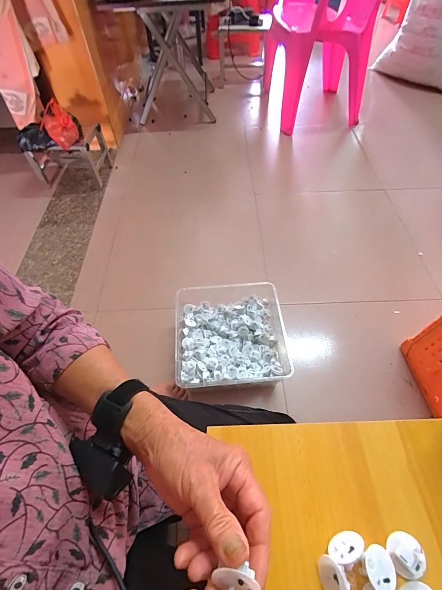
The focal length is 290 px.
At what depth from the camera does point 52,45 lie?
1269 mm

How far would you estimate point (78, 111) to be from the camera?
147.4cm

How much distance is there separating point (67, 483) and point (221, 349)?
2.007 ft

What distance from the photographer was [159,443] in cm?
25.7

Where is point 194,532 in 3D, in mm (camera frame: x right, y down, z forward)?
(-22, 201, 248)

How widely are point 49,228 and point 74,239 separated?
15.0 centimetres

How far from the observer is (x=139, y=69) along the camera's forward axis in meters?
2.307

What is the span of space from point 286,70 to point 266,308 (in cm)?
163.7

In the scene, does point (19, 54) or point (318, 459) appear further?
point (19, 54)

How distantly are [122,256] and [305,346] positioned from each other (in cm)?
93.6

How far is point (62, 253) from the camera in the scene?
1193 mm

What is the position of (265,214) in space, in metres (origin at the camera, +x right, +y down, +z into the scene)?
(0.250, -0.449, 1.634)

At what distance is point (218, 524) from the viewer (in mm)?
213

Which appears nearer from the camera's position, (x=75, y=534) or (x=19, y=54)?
(x=75, y=534)

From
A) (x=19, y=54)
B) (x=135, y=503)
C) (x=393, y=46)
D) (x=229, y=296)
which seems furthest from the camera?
(x=393, y=46)

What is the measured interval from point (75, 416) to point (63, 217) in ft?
3.993

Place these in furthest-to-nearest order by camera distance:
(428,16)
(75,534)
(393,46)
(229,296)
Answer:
(393,46), (428,16), (229,296), (75,534)

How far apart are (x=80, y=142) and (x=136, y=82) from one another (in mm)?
1360

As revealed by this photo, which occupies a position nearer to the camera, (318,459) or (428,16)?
(318,459)

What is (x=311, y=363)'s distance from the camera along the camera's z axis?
0.989 meters

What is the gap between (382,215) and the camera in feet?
4.443

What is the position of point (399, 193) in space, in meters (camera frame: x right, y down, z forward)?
(0.875, -0.499, 1.439)

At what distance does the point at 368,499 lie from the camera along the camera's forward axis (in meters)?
0.300
